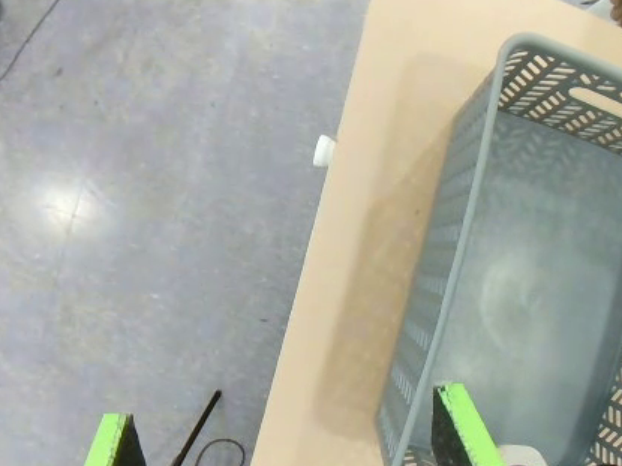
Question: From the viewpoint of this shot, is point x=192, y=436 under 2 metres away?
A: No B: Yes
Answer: B

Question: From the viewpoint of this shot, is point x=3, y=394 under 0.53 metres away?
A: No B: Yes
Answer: A

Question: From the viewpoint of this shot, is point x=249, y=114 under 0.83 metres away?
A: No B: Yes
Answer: A

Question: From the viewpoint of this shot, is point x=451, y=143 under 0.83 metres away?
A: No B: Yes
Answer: B

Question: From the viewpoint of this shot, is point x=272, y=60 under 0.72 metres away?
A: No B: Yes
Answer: A

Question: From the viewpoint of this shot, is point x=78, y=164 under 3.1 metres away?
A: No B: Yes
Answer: B

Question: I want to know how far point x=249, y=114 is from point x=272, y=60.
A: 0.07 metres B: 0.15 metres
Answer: B

